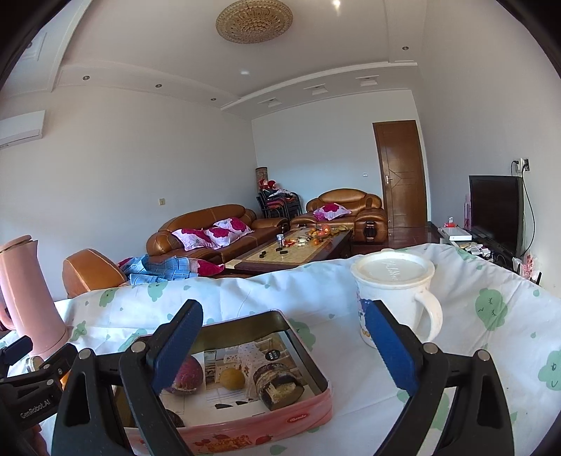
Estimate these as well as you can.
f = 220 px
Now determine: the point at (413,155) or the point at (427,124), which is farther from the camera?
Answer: the point at (413,155)
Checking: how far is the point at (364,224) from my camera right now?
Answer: about 2.99 m
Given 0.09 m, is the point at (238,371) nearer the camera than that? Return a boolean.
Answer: false
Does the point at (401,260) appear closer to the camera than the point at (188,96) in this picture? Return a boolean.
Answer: true
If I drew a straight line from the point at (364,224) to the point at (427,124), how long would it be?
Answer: about 2.24 m
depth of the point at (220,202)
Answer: about 3.61 m
